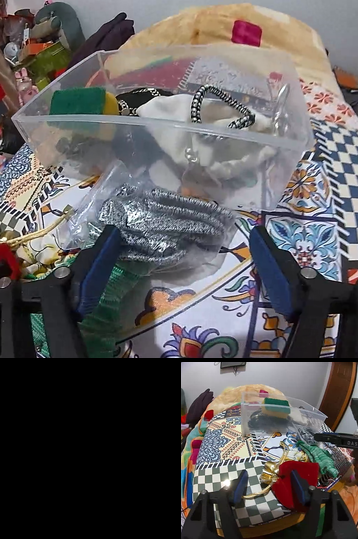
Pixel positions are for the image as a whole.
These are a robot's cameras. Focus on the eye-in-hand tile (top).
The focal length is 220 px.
Input: delta depth the yellow blanket at pixel (224, 27) vs the green-and-yellow sponge at pixel (81, 103) (metres)? Return JSON.
Output: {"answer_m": 0.347}
Input: Say the depth of the white cloth at pixel (169, 109). [metres] Return JSON.
Output: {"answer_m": 0.170}
Input: Could you estimate how far the surface at (157, 2) is from the camera (metres)? Return JSON.
Output: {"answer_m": 1.097}
Input: Which lies at the greater depth: the surface at (64, 199) or the surface at (189, 134)? Return JSON.
Output: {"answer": "surface at (64, 199)"}
Input: What's the depth to the surface at (212, 255) (metres)? Return JSON.
Output: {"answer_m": 0.138}
Input: The yellow blanket at pixel (224, 27) and the green-and-yellow sponge at pixel (81, 103): distance (metres)? Return JSON.
Output: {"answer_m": 0.552}
Input: Guess how far the surface at (158, 224) is from the lens. [metres] Return JSON.
Output: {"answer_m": 0.121}
Input: What's the camera's distance to the surface at (208, 247) (metres)? Return JSON.
Output: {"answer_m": 0.134}
